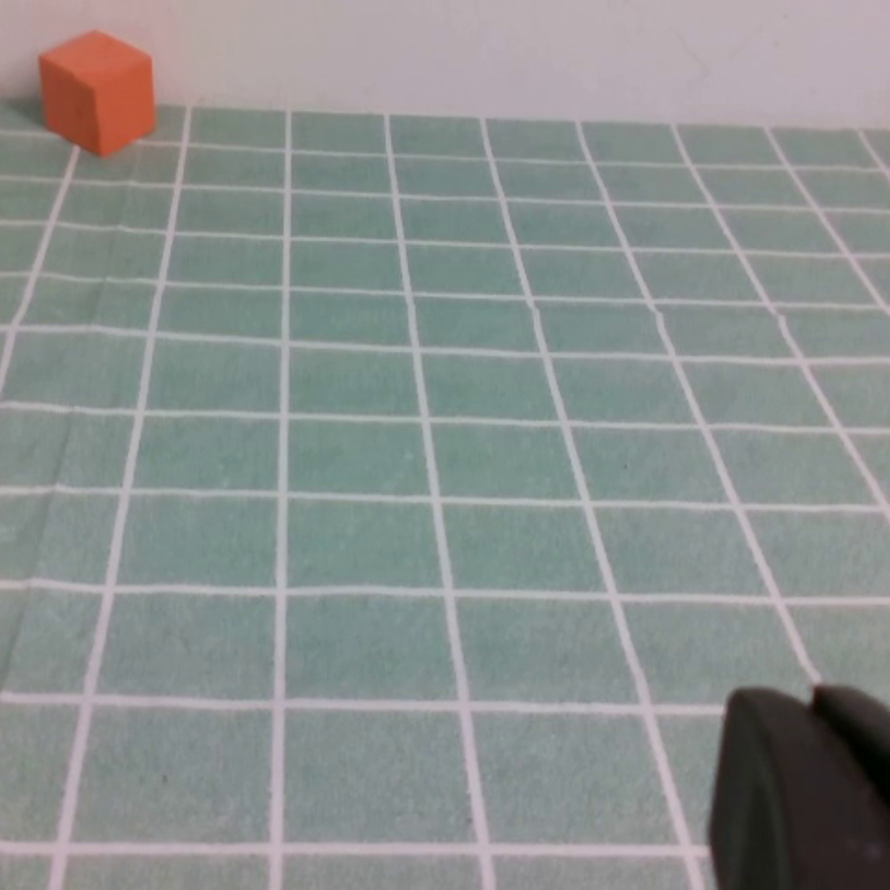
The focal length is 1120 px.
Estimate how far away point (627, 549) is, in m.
0.349
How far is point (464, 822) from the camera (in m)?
0.271
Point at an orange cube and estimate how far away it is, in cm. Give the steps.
Pixel: (97, 78)
Endpoints: (43, 97), (153, 89)
Apparent size = √((153 - 43)² + (97 - 89)²) = 110 px
Actual size ≈ 4.9 cm
Depth = focal length × actual size / apparent size = 1120 × 4.9 / 110 = 49.9 cm
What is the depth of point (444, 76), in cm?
56.0
